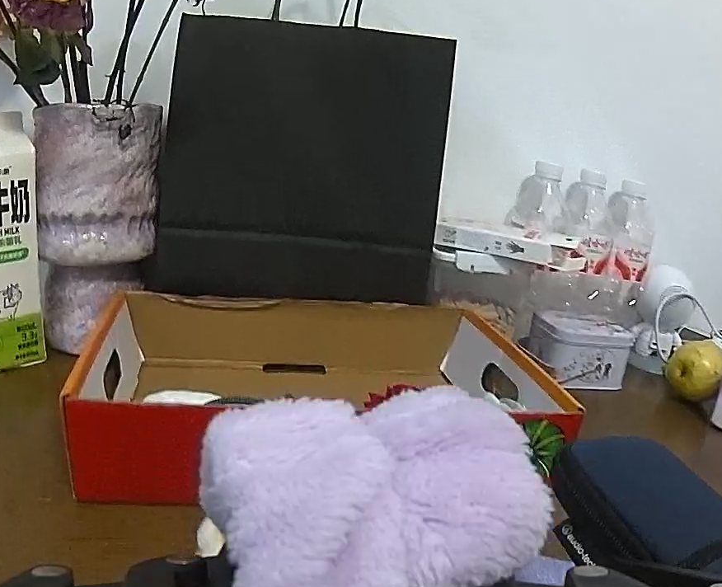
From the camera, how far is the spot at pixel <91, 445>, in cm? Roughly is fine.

Roughly 31 centimeters

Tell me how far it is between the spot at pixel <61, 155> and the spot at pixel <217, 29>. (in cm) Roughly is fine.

Roughly 17 centimeters

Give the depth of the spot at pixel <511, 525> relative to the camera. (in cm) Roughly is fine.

Roughly 9 centimeters

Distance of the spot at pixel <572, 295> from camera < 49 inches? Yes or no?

Yes

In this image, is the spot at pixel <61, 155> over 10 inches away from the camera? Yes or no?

Yes

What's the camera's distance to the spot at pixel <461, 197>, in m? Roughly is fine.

Roughly 0.68 meters

